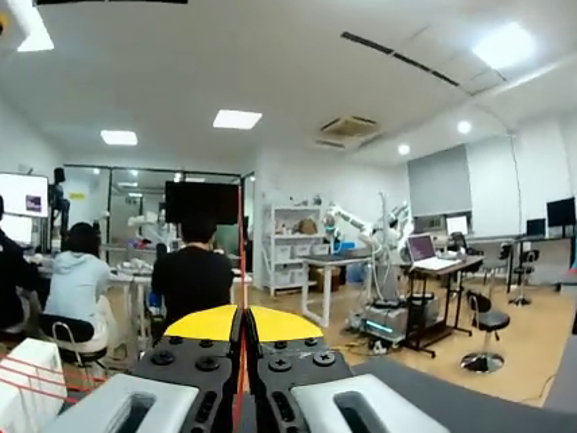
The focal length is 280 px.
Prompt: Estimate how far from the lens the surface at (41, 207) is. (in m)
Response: about 1.682 metres

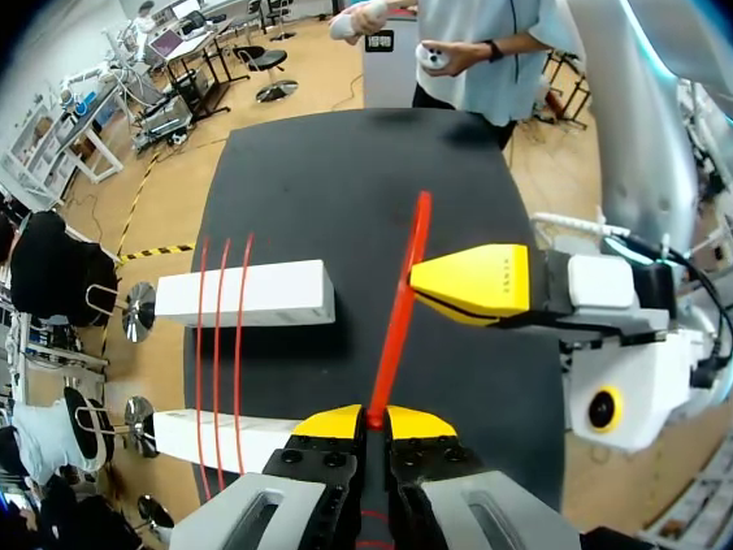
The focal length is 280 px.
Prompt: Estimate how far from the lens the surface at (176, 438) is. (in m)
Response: about 0.266 metres

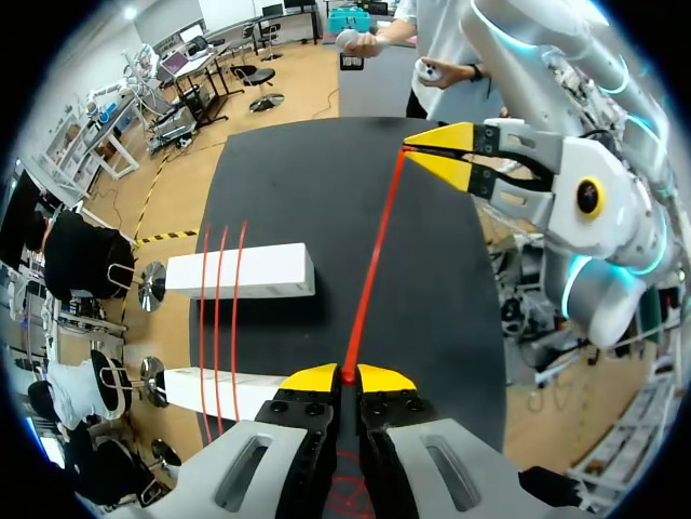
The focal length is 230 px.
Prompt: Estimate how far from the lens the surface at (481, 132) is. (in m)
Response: about 0.116 metres

